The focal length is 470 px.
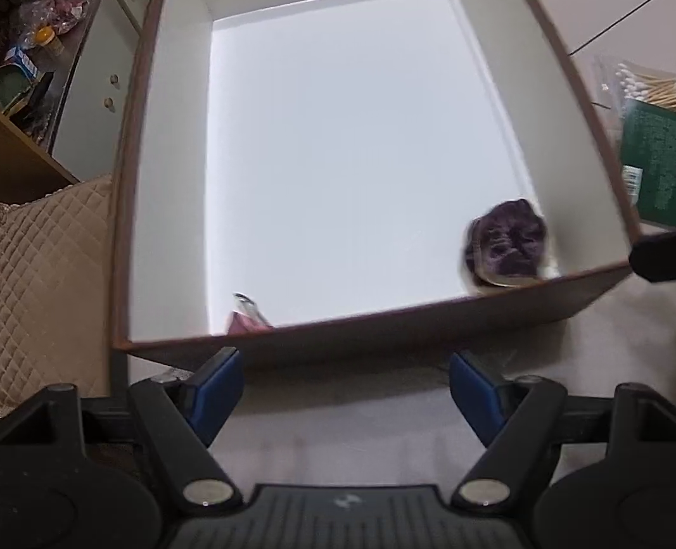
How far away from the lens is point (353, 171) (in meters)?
0.338

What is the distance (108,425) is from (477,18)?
393 mm

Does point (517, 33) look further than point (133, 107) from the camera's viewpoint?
Yes

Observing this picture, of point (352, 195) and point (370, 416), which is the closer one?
point (370, 416)

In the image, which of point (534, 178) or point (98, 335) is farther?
point (98, 335)

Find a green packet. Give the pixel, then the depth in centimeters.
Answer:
[665,161], 28.6 centimeters

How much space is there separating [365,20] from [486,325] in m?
0.295

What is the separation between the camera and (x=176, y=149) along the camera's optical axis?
0.970 feet

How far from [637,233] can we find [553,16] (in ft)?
0.998

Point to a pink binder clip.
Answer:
(246, 321)

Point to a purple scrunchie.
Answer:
(507, 248)

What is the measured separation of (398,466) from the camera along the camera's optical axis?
10.90 inches

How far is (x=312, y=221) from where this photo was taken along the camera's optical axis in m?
0.331

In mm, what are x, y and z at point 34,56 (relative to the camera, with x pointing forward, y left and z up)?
(832, 701, 484)

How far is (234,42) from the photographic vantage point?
0.394 meters

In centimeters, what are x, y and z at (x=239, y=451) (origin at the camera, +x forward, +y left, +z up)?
(29.1, 6.4, -11.7)

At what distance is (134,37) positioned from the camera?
1.145 meters

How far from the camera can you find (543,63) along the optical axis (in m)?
0.245

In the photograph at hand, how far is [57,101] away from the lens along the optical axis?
2.697 feet

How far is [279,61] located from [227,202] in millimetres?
140
